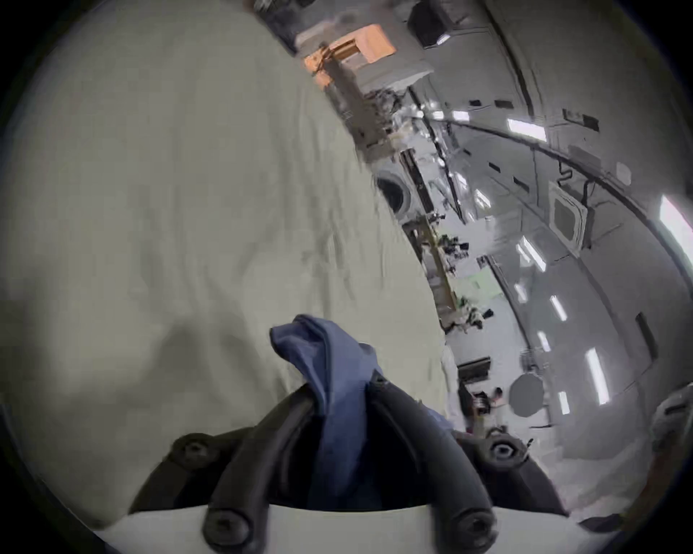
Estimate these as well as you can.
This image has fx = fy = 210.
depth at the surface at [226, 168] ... 6.0 inches
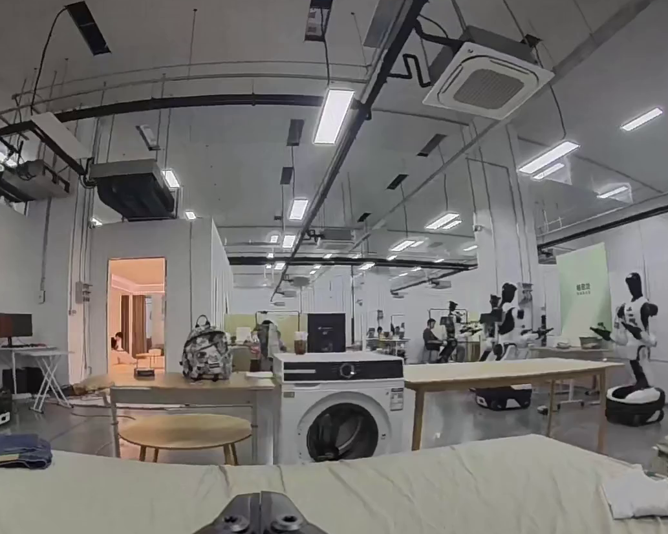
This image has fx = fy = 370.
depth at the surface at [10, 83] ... 165.5 inches
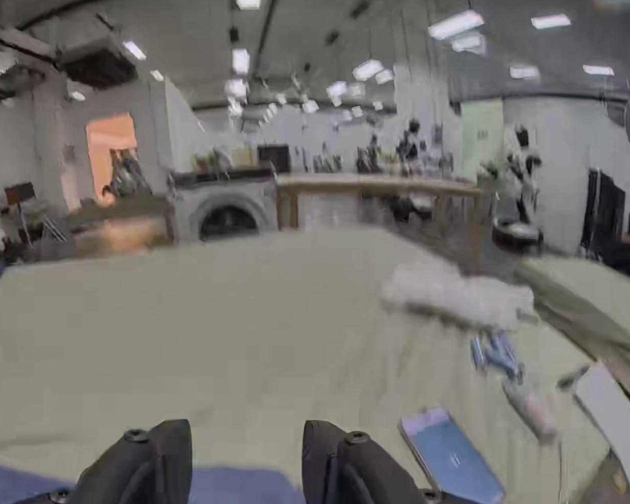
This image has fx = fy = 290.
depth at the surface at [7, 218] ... 126.3 inches
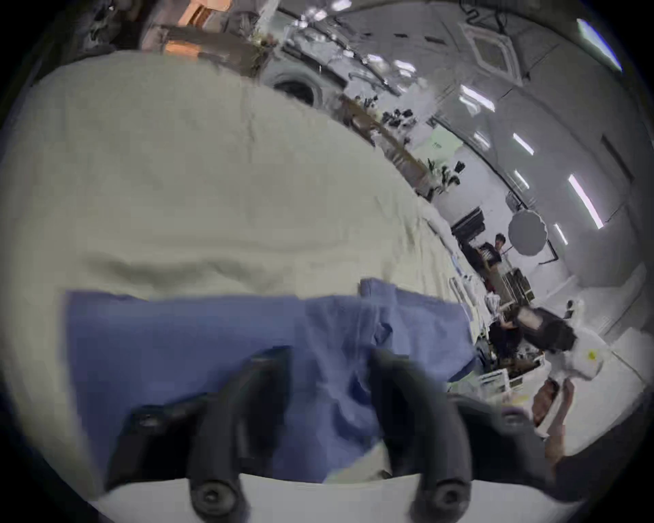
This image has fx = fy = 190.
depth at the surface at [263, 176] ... 8.8 inches
